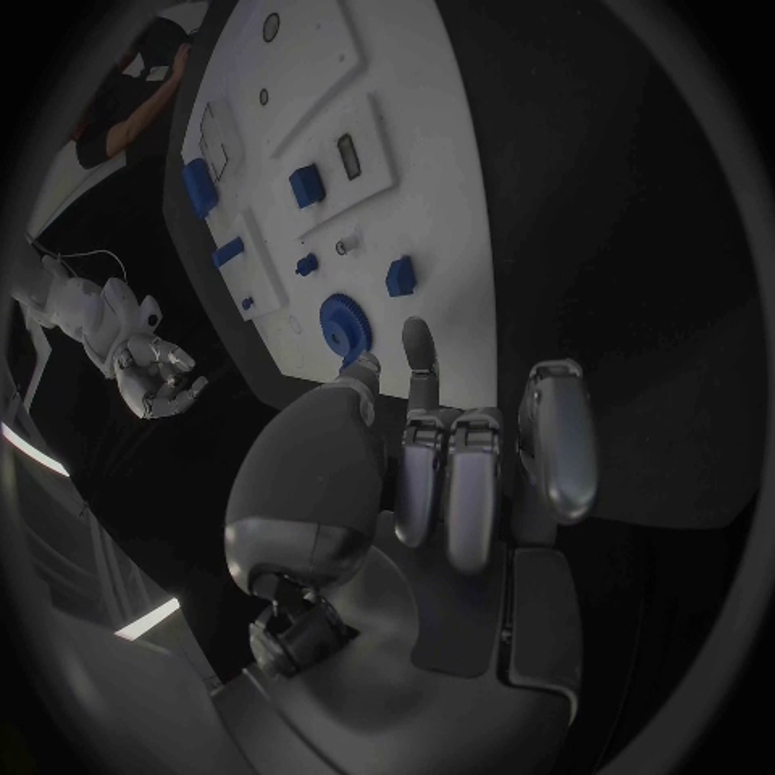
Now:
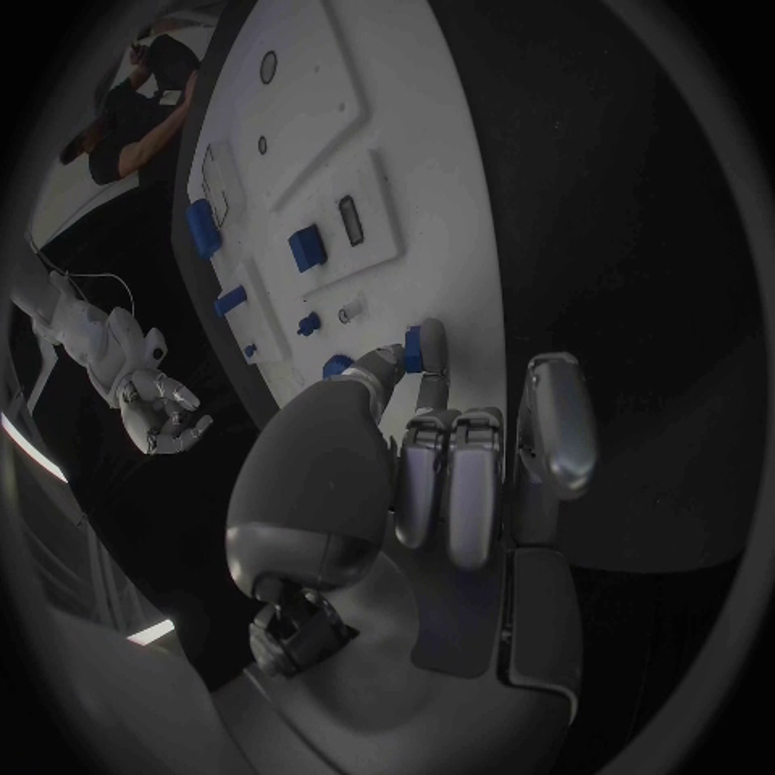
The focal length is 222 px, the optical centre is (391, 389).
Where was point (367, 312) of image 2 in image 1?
[363, 245]
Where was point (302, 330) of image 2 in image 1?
[300, 270]
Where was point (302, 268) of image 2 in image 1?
[302, 205]
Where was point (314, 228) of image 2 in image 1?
[313, 167]
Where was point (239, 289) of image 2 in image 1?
[236, 240]
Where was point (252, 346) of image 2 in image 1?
[249, 299]
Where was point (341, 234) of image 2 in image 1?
[339, 170]
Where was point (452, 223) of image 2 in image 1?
[442, 154]
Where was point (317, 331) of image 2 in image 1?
[314, 272]
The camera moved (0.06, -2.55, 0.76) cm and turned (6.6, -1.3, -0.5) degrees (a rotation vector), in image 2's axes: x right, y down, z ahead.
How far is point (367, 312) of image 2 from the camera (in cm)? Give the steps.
In image 1: (363, 245)
Lens distortion: too large to triangulate
Estimated depth ≈ 16.3 cm
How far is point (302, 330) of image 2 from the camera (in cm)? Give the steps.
In image 1: (300, 270)
Lens distortion: too large to triangulate
Estimated depth ≈ 19.0 cm
